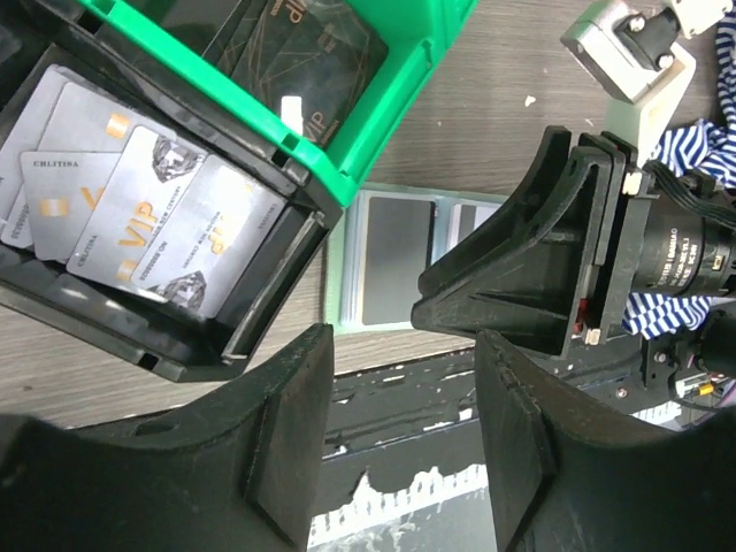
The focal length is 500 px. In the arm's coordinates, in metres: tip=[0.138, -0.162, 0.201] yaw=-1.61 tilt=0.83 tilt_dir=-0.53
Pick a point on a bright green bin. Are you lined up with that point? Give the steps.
Bright green bin: at (419, 25)
Where the gripper would land if lowered vertically: (285, 273)
Offset right in the image ≈ 0.083 m
Offset up in the image ≈ 0.142 m
Image right, in the arm's axes = (cos(yaw), sin(yaw)) = (cos(-1.61), sin(-1.61)) = (-0.039, -0.999)
Image up, in the arm's axes = (-sin(yaw), cos(yaw)) = (0.999, -0.039)
Move = offset right · image right + offset up · image up = 0.083 · (-0.039, -0.999) + 0.142 · (0.999, -0.039) = (0.139, -0.088) m
New position = tip + move = (0.138, -0.162) + (0.139, -0.088) = (0.277, -0.250) m
Distance to move = √(0.139² + (-0.088)²) = 0.165 m
Lined up (within 0.02 m)? 0.165 ≥ 0.02, so no
